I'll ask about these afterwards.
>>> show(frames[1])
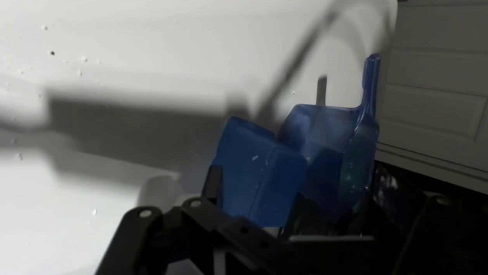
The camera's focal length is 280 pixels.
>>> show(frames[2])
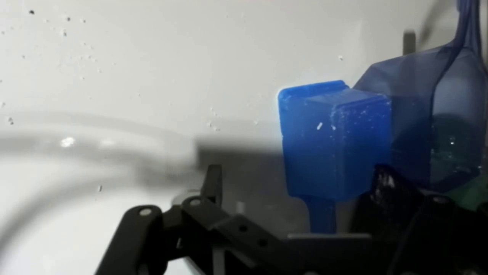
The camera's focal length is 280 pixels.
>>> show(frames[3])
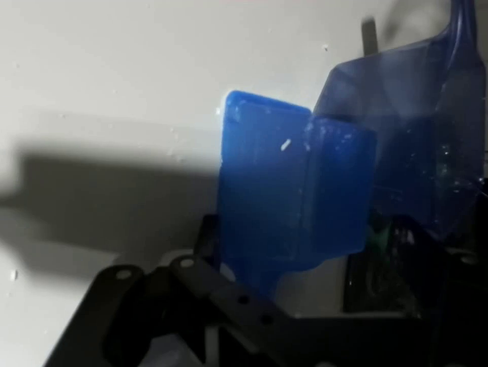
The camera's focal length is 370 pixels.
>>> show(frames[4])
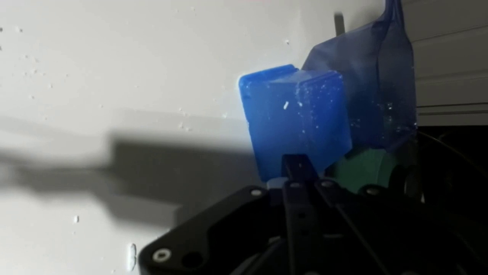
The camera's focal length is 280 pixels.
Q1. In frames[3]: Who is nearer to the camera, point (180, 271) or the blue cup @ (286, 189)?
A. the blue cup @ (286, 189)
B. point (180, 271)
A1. B

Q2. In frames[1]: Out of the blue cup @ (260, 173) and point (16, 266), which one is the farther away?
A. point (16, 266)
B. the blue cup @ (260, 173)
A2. B

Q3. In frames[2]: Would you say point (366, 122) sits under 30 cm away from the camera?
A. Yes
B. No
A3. A

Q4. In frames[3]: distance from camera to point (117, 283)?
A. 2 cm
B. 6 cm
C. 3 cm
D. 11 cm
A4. D

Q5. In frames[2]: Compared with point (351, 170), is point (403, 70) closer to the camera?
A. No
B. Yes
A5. A

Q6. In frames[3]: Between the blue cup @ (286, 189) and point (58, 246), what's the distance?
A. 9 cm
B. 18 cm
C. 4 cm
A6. A

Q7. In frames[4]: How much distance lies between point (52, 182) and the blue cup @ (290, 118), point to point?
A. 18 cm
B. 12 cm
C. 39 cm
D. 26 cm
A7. B

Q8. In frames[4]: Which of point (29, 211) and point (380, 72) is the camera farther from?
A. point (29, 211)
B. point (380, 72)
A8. B

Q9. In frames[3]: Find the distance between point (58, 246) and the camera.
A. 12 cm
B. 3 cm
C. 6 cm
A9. A

